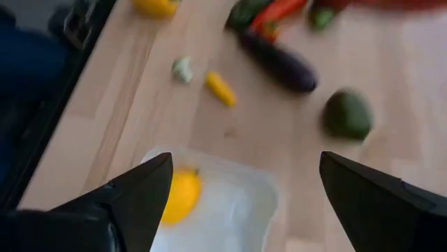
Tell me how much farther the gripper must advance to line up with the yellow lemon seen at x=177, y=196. 9.9 cm
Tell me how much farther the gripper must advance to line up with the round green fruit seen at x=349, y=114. 18.0 cm
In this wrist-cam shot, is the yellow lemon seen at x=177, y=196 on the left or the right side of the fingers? left
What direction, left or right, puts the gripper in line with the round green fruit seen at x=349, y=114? right
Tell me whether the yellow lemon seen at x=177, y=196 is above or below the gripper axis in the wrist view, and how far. 9.5 cm down
